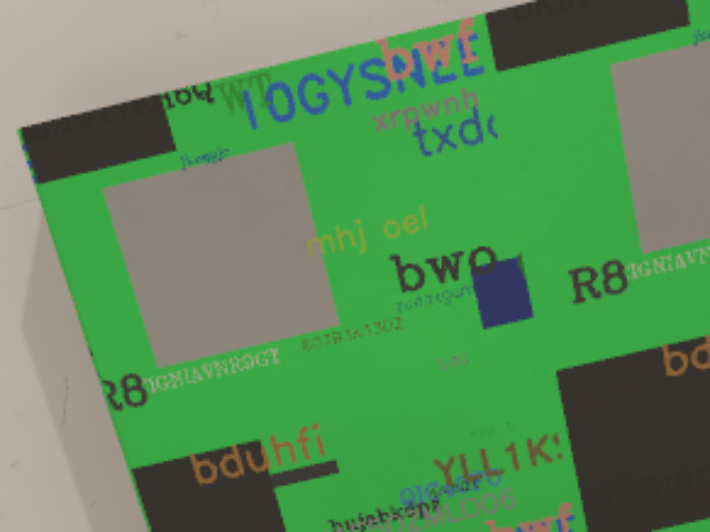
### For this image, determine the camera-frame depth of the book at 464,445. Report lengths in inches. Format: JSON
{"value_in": 8.2}

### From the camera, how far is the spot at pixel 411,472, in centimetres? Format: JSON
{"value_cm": 20.9}

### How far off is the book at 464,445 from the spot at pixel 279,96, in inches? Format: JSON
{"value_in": 3.1}

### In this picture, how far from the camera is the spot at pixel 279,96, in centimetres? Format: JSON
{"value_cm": 19.8}

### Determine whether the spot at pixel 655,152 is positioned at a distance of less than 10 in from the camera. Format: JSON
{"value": true}

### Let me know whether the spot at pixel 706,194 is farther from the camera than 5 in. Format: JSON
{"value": true}

